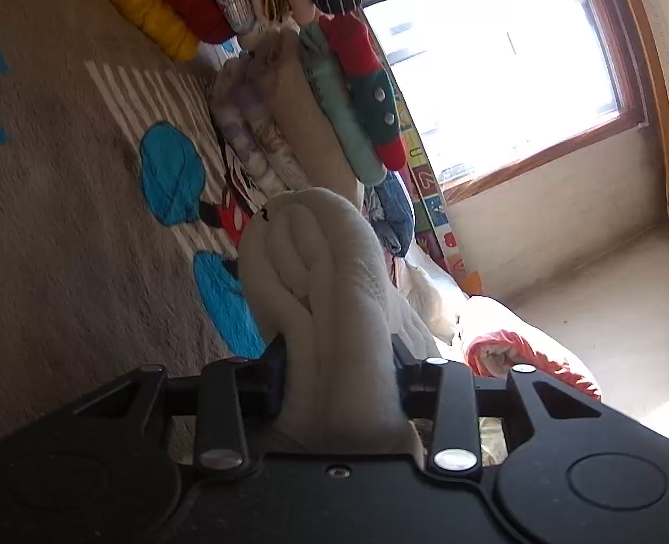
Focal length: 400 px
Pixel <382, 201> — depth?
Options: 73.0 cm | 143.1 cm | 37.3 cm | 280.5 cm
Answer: 143.1 cm
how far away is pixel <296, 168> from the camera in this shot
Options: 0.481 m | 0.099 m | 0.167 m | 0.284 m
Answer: 0.481 m
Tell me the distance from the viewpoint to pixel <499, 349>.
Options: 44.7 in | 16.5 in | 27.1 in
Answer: 44.7 in
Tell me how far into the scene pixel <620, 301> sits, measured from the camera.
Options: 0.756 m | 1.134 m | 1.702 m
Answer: 1.702 m
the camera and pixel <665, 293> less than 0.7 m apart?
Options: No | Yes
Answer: No
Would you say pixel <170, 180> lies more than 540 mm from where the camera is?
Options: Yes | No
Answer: No
